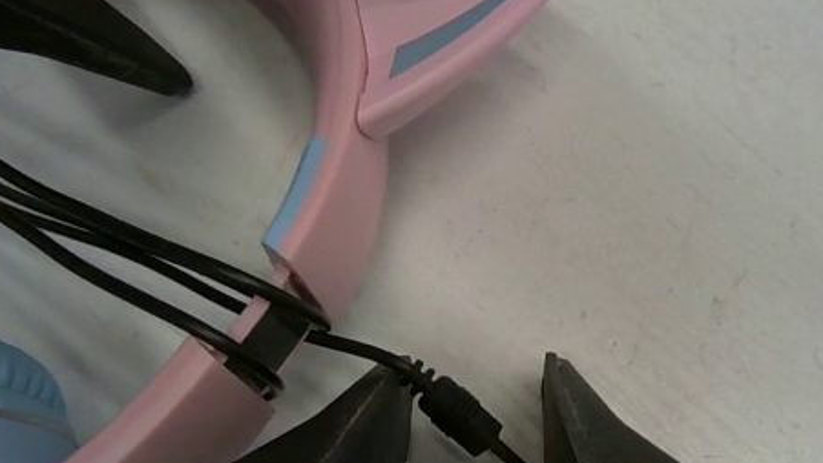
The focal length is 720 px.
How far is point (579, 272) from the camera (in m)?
0.160
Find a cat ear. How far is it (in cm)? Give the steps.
Pixel: (442, 2)
Endpoints: (365, 34), (539, 8)
Apparent size = √((539 - 365)² + (34 - 8)²) = 176 px
Real size ≈ 3.5 cm
Distance = focal length × real size / apparent size = 720 × 3.5 / 176 = 14.3 cm
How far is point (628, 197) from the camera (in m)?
0.165
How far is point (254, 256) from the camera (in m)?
0.165
